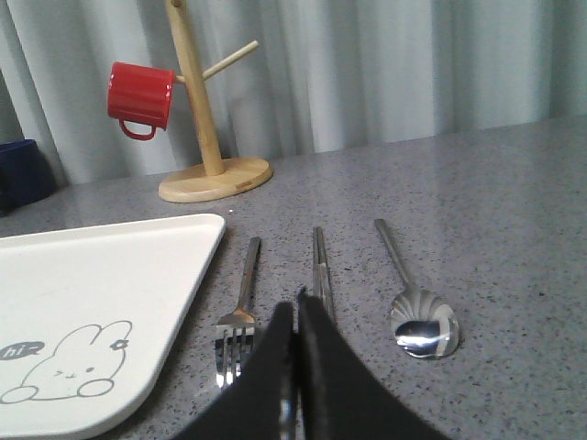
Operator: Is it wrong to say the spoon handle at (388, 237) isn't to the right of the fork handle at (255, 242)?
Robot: Yes
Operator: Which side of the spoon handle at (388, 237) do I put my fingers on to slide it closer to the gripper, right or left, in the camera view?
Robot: Right
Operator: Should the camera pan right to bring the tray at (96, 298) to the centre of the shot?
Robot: No
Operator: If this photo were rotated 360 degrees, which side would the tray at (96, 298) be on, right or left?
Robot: Left
